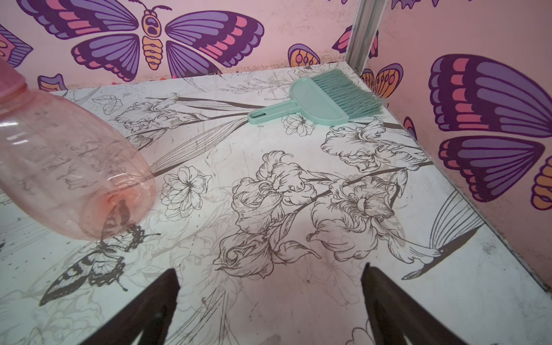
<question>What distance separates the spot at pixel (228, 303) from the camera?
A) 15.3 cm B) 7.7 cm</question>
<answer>A)</answer>
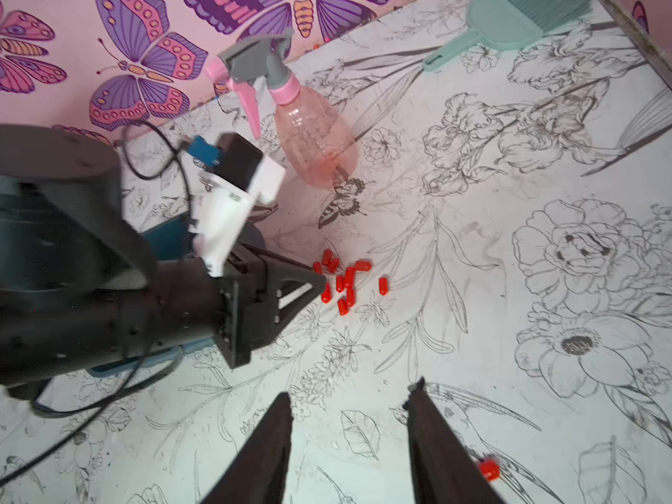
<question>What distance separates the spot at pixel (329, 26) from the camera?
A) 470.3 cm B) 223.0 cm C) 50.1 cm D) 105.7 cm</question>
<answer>C)</answer>
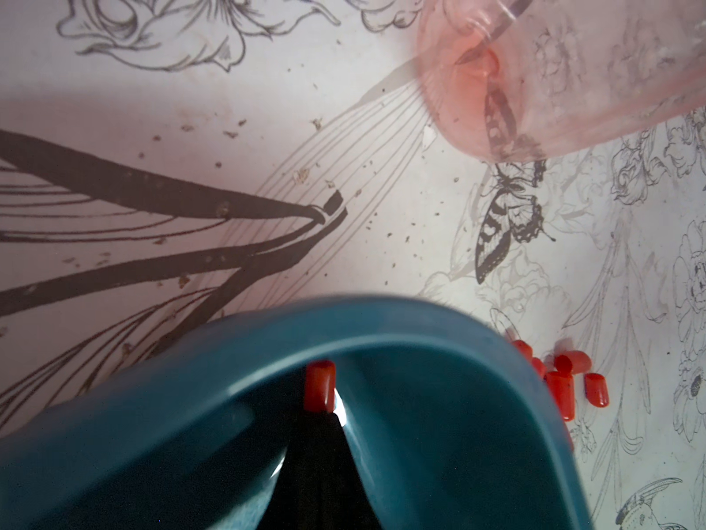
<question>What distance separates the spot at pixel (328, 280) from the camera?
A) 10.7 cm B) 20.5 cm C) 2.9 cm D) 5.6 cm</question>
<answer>A)</answer>
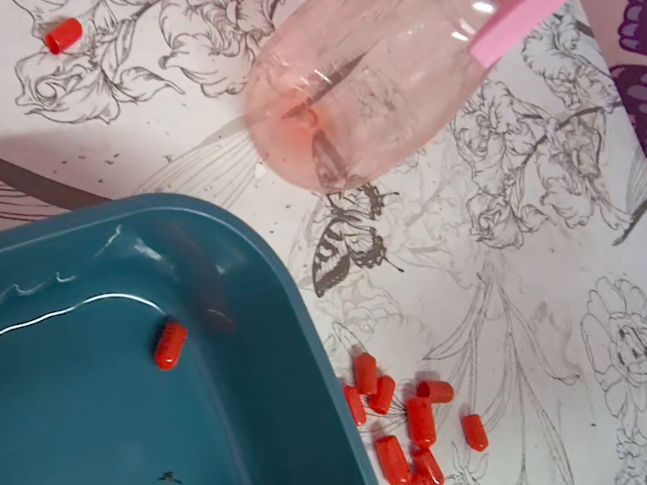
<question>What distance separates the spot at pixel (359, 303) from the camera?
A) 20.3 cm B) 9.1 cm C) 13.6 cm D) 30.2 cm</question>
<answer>D)</answer>
